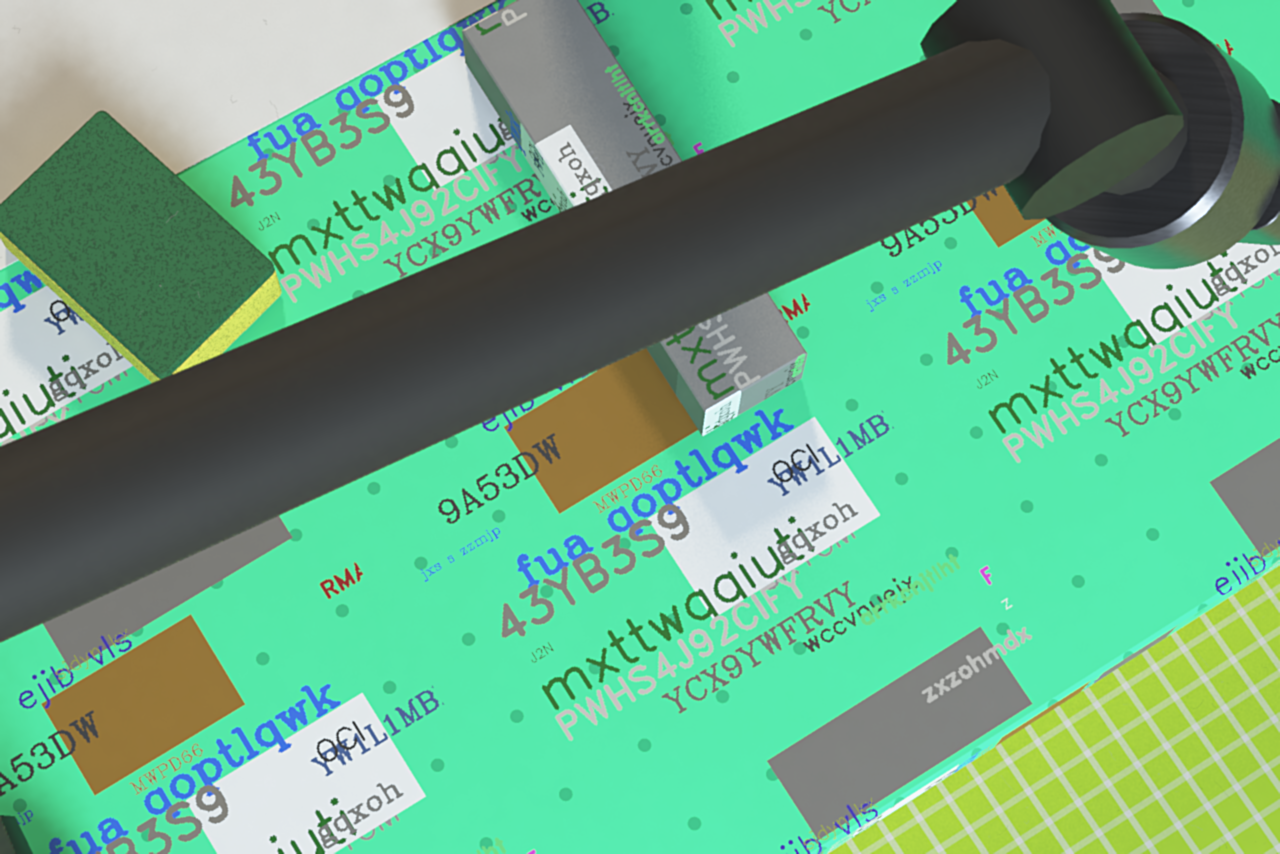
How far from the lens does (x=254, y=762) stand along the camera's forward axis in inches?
46.25

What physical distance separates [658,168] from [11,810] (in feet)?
1.189

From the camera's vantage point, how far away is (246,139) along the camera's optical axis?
1.246 metres

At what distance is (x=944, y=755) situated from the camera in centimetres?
118.0

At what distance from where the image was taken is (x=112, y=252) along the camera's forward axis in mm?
1194

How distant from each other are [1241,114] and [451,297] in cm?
29.7

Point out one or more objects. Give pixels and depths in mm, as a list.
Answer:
- sponge (136, 251): 1194 mm

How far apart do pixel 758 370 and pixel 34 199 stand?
0.300m

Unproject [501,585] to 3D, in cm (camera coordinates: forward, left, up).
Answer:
(119.6, 5.6, -6.4)

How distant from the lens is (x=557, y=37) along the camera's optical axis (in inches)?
48.10

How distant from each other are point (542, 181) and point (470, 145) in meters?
0.036

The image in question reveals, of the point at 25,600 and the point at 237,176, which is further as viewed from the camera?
the point at 237,176

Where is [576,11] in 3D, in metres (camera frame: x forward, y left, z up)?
(1.225, 0.026, 0.171)

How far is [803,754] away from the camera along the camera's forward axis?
46.43 inches

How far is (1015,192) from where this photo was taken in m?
0.846

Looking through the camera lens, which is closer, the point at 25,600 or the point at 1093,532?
the point at 25,600

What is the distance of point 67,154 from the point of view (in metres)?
1.205

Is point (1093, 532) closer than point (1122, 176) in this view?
No
